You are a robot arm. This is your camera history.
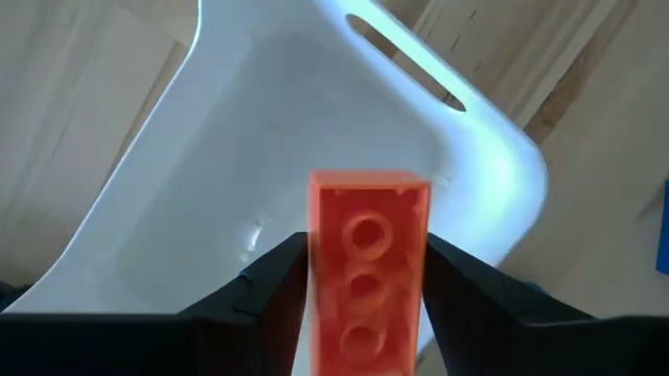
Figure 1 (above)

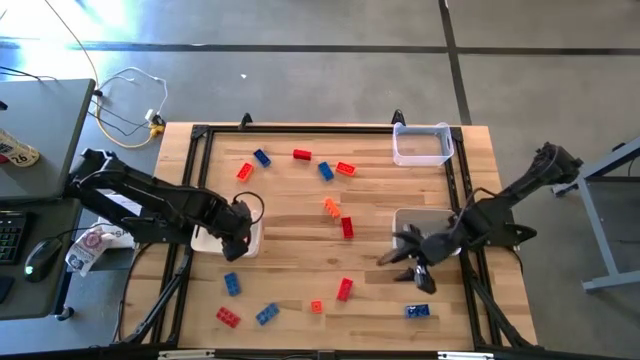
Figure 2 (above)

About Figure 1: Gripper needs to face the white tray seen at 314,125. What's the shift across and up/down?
2 cm left and 3 cm up
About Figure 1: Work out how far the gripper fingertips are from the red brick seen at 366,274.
2 cm
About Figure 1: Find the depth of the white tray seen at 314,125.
18 cm
